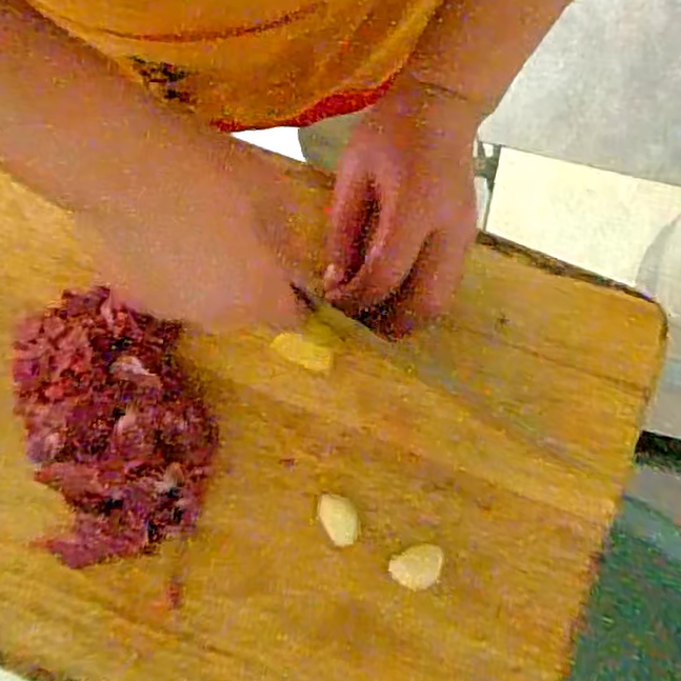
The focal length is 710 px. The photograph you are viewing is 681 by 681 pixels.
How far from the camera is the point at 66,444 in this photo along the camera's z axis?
37.1 centimetres

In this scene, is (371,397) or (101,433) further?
(371,397)

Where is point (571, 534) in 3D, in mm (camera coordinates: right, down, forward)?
(128, 105, 418)

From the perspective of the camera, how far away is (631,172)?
4.208ft

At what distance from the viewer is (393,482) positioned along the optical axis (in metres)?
0.416

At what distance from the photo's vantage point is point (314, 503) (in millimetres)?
410

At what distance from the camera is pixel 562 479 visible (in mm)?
422

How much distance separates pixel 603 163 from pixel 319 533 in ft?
3.592

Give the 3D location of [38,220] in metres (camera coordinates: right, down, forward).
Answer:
(-0.182, -0.073, 0.419)

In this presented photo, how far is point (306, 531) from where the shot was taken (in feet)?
1.347

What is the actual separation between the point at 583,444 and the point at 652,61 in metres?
1.121

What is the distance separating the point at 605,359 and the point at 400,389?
0.119m

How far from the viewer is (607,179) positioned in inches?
50.47

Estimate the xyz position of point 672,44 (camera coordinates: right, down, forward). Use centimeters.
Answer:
(61.1, -54.5, 127.2)

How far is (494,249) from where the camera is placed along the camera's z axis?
41.9 centimetres

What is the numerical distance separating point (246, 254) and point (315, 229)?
0.139ft

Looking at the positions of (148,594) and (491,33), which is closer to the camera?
(491,33)

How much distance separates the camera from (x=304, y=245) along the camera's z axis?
1.344 ft

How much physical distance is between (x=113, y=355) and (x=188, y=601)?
14.4 centimetres

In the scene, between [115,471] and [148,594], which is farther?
[148,594]

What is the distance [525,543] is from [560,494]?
34mm
